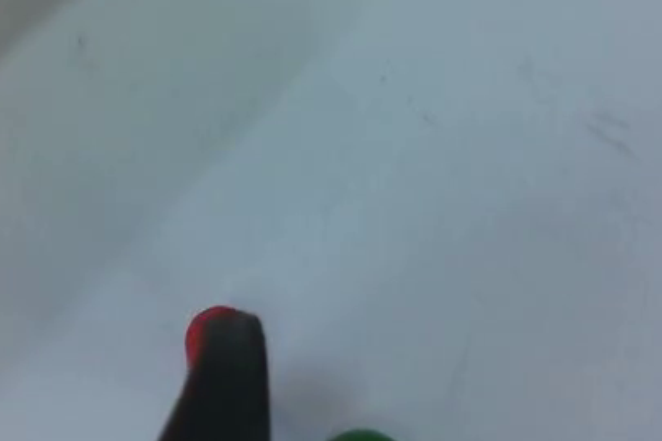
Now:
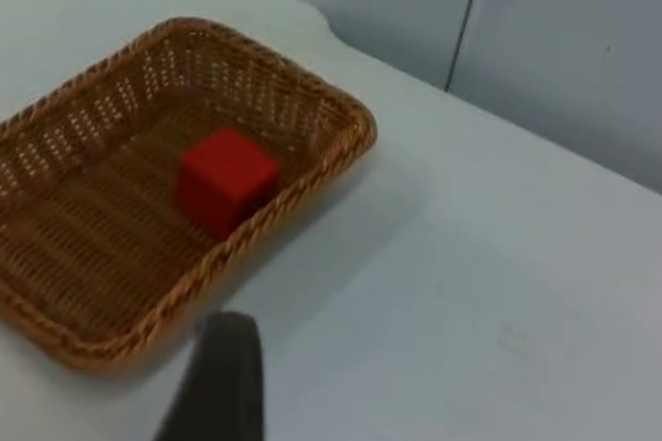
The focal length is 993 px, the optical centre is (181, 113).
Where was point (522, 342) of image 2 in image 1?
[618, 131]
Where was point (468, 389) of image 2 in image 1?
[546, 191]
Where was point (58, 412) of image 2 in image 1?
[57, 220]
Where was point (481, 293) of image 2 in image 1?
[572, 69]
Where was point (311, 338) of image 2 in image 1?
[358, 130]
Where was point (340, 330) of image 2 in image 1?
[395, 119]
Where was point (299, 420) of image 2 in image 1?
[340, 229]
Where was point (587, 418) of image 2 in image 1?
out of view
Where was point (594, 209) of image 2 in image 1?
out of view
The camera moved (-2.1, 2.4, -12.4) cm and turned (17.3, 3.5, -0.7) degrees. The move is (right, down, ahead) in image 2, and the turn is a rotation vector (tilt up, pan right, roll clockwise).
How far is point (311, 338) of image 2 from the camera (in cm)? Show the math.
In image 1: (358, 130)
Lens distortion: small
Corrected for the turn = (358, 130) rotated by (-17.3, -3.5, 0.7) degrees = (301, 441)
Shift in y = 441 - 338 = 103 px
Pixels from centre = 441 - 113 = 328 px
Depth = (focal length × move down - pixels from centre × move ahead) / shift = (993 × 2.4 - 328 × (-12.4)) / 103 = (2383.2 - (-4067.2)) / 103 = 6450.4 / 103 = 62.6 cm
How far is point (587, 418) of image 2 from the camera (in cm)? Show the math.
In image 1: out of view, so can't triangulate
Depth ≈ 58.0 cm
